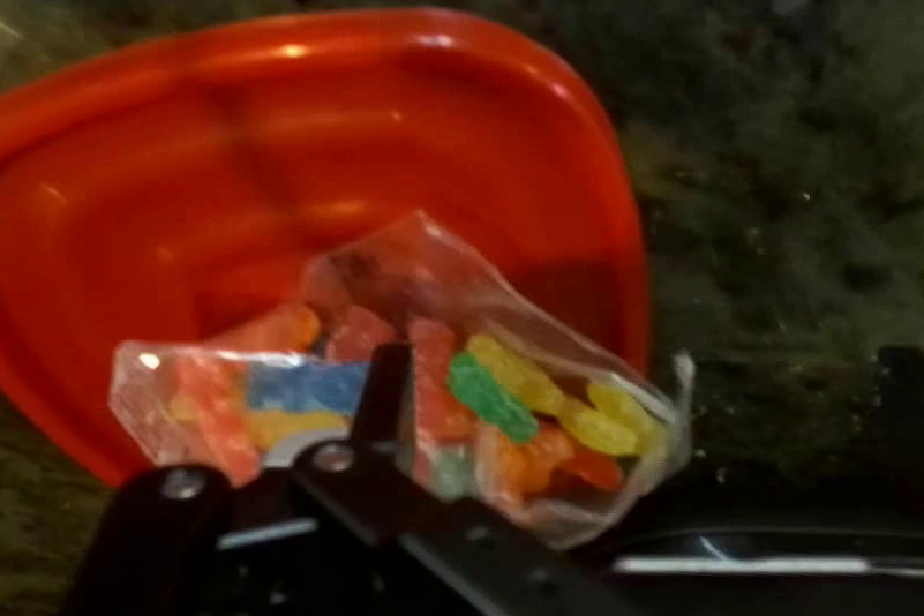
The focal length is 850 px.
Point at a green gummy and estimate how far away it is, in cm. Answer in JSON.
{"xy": [490, 399], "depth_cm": 19.2}
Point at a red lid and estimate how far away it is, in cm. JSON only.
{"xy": [286, 144], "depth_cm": 17.6}
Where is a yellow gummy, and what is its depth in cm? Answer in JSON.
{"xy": [600, 430], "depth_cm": 19.7}
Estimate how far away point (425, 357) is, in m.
0.20
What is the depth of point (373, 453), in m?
0.12
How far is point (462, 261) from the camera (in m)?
0.19
